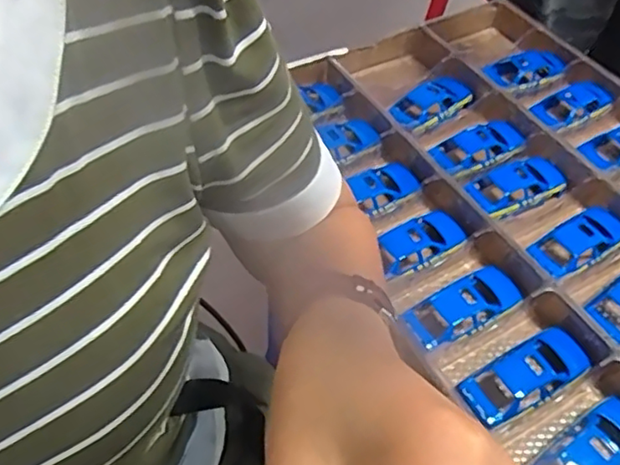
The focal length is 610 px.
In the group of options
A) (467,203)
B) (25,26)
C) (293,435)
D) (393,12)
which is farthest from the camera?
(393,12)

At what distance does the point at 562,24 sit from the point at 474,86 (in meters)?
0.27

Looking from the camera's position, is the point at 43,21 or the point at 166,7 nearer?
the point at 43,21

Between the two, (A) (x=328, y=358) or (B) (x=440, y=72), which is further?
(B) (x=440, y=72)

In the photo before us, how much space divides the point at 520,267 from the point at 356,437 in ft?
1.55

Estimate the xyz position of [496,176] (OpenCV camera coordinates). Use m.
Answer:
(0.202, -0.061, 0.658)

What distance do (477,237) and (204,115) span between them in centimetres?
40.5

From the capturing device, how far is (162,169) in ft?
0.85

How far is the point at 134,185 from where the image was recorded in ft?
0.83

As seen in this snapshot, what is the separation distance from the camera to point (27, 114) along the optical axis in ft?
0.68

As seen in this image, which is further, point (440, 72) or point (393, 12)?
point (393, 12)

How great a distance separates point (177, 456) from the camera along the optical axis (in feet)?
1.40

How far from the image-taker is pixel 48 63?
21.2 cm

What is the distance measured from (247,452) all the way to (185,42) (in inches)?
13.19

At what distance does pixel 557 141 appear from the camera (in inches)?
27.09

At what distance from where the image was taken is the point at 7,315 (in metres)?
0.22

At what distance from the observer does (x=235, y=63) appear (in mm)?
270

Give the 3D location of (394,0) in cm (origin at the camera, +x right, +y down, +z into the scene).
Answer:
(30.1, -82.6, 215.8)

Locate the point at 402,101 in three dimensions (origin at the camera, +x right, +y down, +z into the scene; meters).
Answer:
(0.118, -0.166, 0.768)

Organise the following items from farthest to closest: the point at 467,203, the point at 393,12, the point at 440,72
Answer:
the point at 393,12
the point at 440,72
the point at 467,203

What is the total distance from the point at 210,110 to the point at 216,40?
0.03 metres

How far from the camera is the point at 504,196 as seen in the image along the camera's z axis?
2.185 feet
